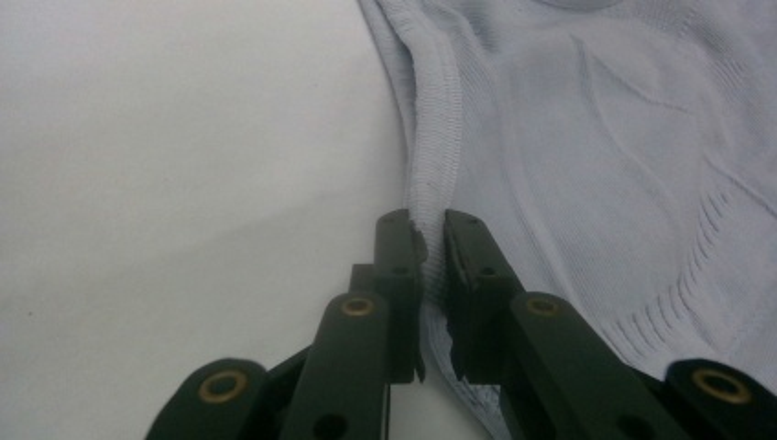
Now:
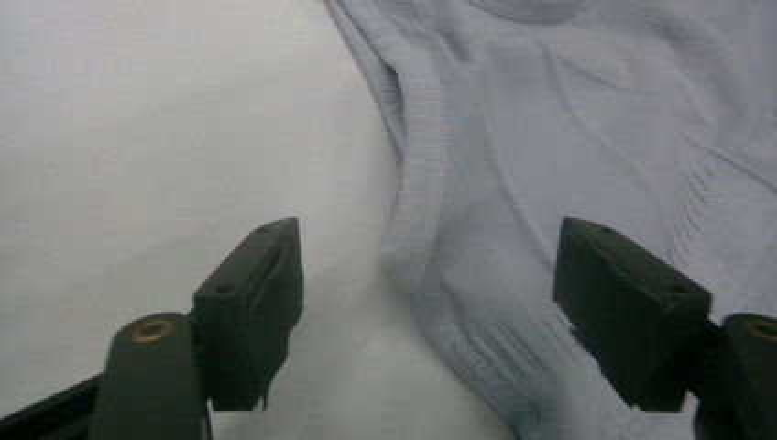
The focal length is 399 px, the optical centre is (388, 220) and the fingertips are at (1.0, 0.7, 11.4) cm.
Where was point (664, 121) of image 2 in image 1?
[691, 142]
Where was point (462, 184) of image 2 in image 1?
[473, 188]
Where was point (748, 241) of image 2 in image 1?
[753, 275]
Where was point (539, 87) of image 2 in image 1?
[568, 89]
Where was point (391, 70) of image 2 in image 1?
[407, 50]
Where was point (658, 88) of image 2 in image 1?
[688, 105]
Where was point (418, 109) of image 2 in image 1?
[433, 99]
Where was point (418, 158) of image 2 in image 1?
[430, 153]
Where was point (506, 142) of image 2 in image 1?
[526, 149]
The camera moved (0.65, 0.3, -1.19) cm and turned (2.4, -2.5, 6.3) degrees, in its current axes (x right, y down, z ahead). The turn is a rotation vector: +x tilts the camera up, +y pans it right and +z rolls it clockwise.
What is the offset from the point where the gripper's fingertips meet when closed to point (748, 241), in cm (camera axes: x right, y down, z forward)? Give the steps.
Same point in image 1: (753, 275)
Lens distortion: small
Corrected for the turn = (753, 275) rotated by (-2.4, 2.5, -6.3) degrees = (793, 251)
Disparity in x = 793 - 748 = 45 px
Pixels from centre = 793 - 388 = 405 px
Depth = (focal length * move right - pixels from centre * move ahead) / disparity = (399 * 0.65 - 405 * (-1.19)) / 45 = (259.35 - (-481.95)) / 45 = 741.3 / 45 = 16.5 cm
Right of the camera = (x - centre x) * depth / focal length = (748 - 388) * 16.5 / 399 = 14.9 cm
Down from the camera = (y - centre y) * depth / focal length = (241 - 220) * 16.5 / 399 = 0.9 cm
From the fingertips = (right, down, depth) - fingertips = (14.9, 0.9, 16.5) - (1.0, 0.7, 11.4) = (13.9, 0.2, 5.1) cm
Would the fingertips close on that exact spot? no
